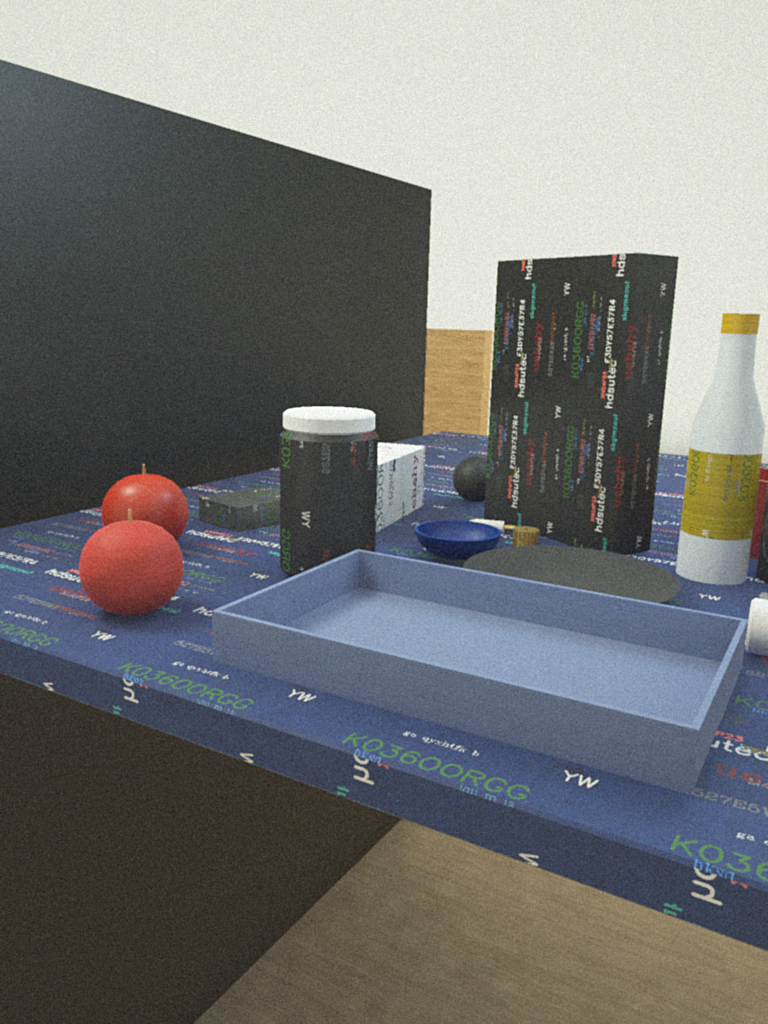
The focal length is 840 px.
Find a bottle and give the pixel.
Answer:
(724, 463)

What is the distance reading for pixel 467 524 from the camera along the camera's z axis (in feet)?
2.760

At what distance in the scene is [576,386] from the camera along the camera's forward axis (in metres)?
0.825

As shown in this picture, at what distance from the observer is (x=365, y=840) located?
5.778 ft

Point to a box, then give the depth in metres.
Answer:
[241, 509], 0.870 metres

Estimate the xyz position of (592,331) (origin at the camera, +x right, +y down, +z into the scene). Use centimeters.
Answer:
(19.8, -17.1, 80.1)

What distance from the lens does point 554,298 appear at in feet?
2.746

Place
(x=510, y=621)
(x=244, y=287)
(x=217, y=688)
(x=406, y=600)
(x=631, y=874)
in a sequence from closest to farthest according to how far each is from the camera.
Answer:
1. (x=631, y=874)
2. (x=217, y=688)
3. (x=510, y=621)
4. (x=406, y=600)
5. (x=244, y=287)

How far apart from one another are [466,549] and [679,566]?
7.59 inches

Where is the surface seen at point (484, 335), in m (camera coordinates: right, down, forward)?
(0.451, -0.792, 3.788)

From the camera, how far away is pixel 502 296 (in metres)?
0.898

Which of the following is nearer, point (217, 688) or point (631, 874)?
point (631, 874)

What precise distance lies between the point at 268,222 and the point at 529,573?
74.3cm

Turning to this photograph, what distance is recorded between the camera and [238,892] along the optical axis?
1395 millimetres

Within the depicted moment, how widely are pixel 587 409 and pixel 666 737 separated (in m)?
0.463

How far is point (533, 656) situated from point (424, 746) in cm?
14.2

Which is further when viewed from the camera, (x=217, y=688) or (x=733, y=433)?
(x=733, y=433)

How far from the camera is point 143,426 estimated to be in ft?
3.531

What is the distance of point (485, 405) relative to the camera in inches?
153.35
